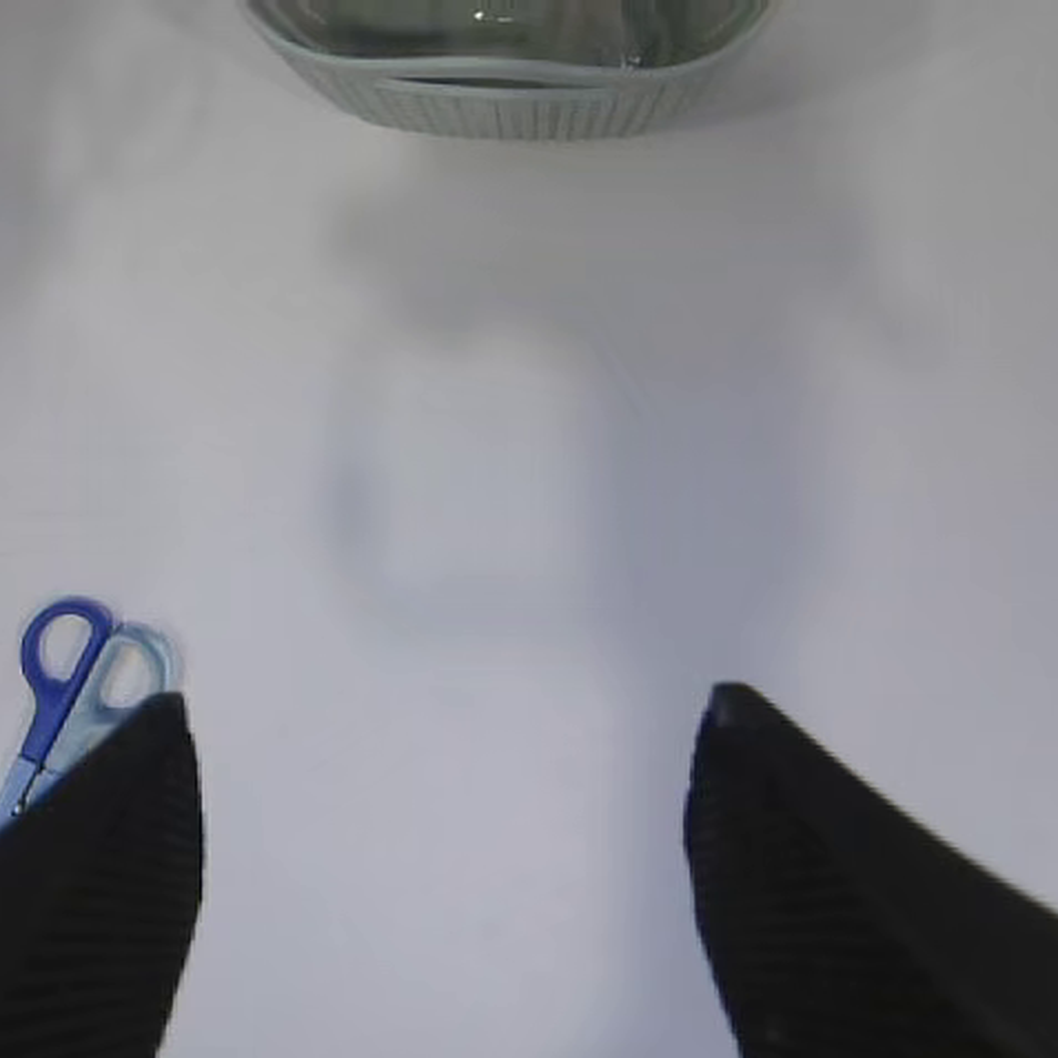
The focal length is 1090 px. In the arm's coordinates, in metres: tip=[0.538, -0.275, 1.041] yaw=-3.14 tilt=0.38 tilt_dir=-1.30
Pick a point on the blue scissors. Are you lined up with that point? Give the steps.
Blue scissors: pixel (76, 715)
Spot straight below the gripper: (499, 523)
Offset right in the picture ≈ -0.143 m
Offset up in the picture ≈ -0.066 m
Picture right, in the arm's axes = (cos(yaw), sin(yaw)) = (cos(-3.14), sin(-3.14)) = (-1.000, -0.002)
Picture up, in the arm's axes = (-sin(yaw), cos(yaw)) = (0.002, -1.000)
Move = offset right × picture right + offset up × picture up = -0.143 × (-1.000, -0.002) + (-0.066) × (0.002, -1.000) = (0.143, 0.066) m
Goal = tip + move = (0.538, -0.275) + (0.143, 0.066) = (0.681, -0.209) m
Distance to move = √(0.143² + 0.066²) = 0.157 m
Lined up (within 0.02 m)? 0.157 ≥ 0.02, so no
